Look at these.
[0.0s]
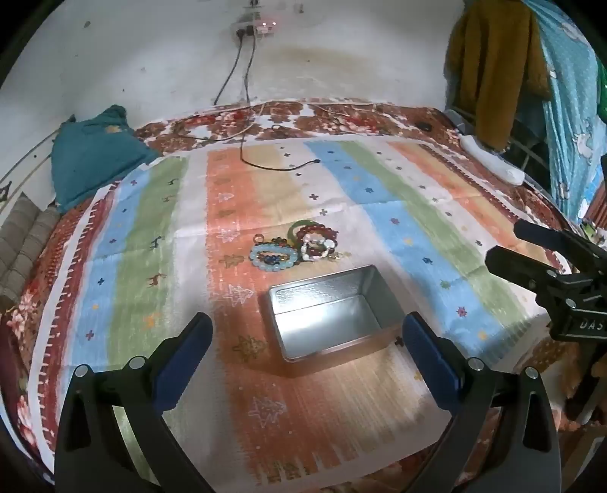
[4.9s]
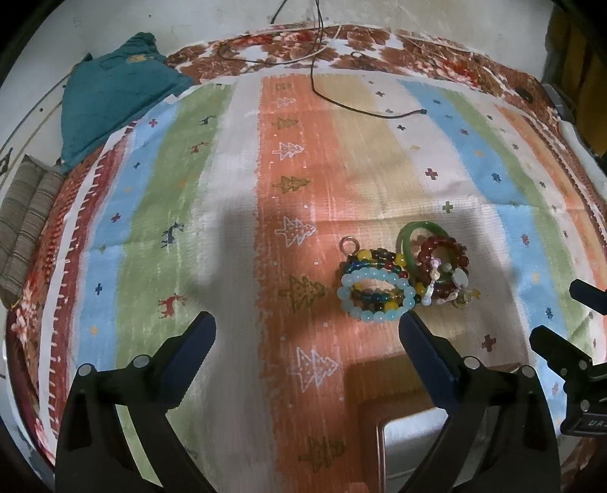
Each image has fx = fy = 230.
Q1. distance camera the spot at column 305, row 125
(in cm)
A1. 32.1 cm

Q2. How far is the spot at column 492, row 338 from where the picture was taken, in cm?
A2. 18.1 cm

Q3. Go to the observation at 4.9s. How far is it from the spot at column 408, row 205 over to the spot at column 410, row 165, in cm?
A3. 7.5 cm

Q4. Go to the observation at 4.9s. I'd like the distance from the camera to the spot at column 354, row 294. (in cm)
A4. 20.5 cm

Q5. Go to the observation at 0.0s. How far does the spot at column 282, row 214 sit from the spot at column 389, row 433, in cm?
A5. 40.9 cm

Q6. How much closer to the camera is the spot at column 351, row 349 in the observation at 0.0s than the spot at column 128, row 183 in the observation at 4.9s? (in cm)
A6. 6.5 cm

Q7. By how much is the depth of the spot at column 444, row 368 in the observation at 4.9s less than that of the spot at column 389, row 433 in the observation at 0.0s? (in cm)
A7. 12.4 cm

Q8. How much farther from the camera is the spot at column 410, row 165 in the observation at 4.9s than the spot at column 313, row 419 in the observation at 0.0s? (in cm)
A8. 7.8 cm

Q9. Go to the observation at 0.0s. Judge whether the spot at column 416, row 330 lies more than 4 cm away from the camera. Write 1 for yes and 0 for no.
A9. 1

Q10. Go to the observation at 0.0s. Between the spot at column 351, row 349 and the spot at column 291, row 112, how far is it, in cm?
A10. 95.4 cm

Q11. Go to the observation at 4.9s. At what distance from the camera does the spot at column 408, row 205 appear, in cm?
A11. 25.4 cm

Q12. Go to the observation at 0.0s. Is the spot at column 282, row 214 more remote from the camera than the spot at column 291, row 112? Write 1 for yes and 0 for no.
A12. 0

